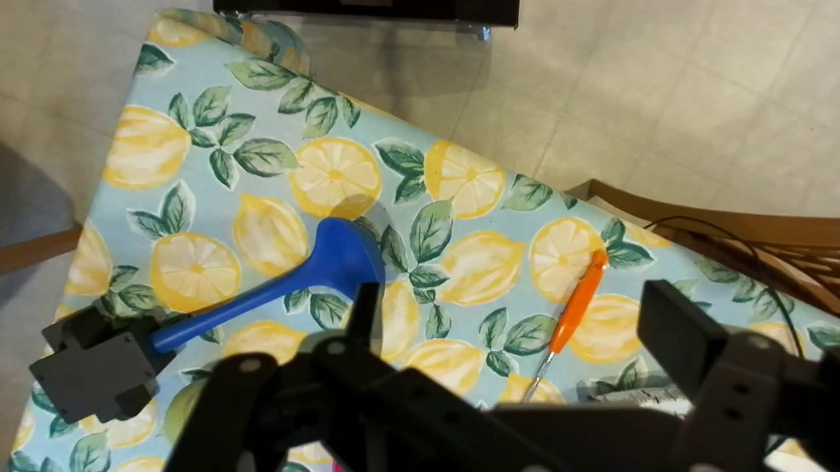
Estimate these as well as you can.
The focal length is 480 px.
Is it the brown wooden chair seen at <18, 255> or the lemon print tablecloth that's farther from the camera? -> Probably the brown wooden chair.
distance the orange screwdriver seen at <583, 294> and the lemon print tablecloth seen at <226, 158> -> Somewhere around 341 millimeters.
